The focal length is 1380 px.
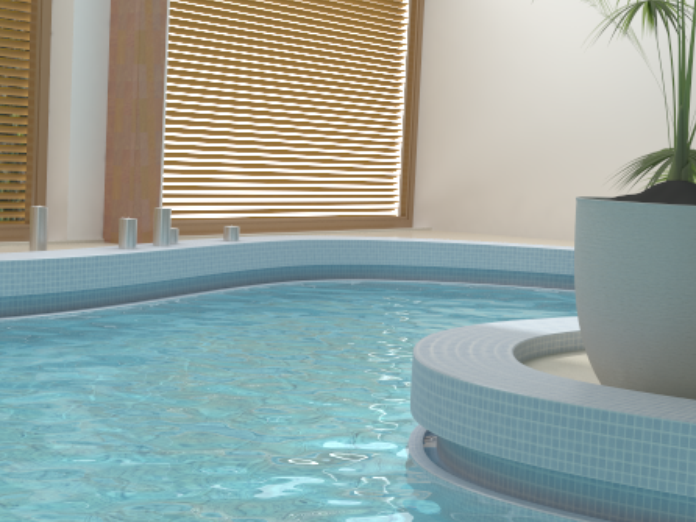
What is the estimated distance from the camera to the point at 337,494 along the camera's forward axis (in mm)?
4097

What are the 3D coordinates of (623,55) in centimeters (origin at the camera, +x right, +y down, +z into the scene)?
(265, -198, 1337)

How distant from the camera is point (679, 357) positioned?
4316 millimetres

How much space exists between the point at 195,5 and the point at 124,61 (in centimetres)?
174

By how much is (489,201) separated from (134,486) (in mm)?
10440

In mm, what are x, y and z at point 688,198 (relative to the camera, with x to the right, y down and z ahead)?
(1085, -198, 4407)

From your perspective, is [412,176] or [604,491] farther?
[412,176]

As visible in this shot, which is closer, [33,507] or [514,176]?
[33,507]

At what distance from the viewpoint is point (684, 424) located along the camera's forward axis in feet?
12.2

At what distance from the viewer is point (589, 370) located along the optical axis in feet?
16.8

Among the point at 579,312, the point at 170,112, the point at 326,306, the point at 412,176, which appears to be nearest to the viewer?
the point at 579,312

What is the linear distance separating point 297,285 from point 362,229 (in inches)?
123

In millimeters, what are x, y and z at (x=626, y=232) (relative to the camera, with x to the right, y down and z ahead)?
(868, -87, 4315)

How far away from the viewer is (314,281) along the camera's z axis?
35.6 feet

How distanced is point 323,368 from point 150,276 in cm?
263

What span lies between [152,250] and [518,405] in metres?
5.14

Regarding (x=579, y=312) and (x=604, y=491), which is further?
(x=579, y=312)

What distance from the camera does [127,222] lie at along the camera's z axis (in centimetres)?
878

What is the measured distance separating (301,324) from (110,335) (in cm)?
130

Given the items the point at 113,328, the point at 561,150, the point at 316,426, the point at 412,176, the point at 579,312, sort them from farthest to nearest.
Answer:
the point at 412,176 → the point at 561,150 → the point at 113,328 → the point at 316,426 → the point at 579,312

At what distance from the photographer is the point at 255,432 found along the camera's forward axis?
16.2 ft

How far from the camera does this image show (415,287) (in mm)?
10797

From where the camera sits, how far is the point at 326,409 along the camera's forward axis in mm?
5468
